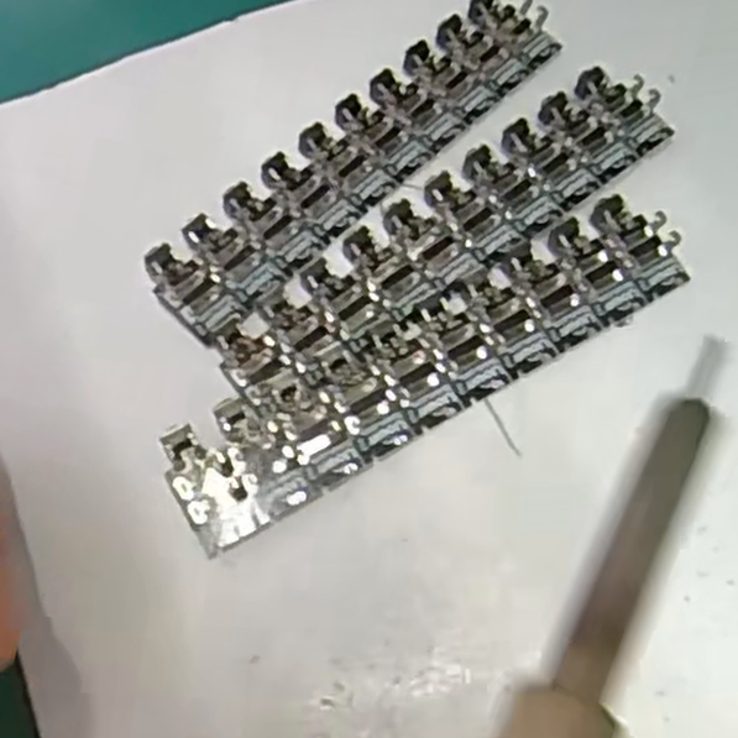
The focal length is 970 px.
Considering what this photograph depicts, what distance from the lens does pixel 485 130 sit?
0.215 meters

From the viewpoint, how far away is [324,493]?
0.598 ft

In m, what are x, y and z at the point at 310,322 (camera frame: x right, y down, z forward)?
(-0.012, -0.009, 0.195)

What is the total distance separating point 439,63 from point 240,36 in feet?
0.165

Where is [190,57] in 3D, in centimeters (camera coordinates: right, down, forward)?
(-4.3, -7.5, 23.1)

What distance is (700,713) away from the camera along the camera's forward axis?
0.535ft

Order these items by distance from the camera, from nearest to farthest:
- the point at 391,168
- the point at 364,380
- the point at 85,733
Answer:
the point at 85,733, the point at 364,380, the point at 391,168

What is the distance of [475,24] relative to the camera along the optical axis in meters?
0.226

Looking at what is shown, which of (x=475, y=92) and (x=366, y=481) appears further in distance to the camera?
(x=475, y=92)

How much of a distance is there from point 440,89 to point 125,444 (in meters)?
0.105

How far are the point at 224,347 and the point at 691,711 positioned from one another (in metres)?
0.107

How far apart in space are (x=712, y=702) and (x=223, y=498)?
0.300 ft

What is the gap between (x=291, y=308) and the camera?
0.643 ft

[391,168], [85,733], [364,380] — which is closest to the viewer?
[85,733]

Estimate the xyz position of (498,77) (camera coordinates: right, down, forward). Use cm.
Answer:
(3.0, -6.7, 22.2)

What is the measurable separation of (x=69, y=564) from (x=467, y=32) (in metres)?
0.147

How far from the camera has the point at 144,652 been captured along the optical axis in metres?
0.171

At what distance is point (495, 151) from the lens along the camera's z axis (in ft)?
0.686

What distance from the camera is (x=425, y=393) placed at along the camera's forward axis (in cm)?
18.8

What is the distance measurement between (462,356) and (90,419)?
73 millimetres

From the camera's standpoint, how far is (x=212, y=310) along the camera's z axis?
198 millimetres

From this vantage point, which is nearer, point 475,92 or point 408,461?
point 408,461
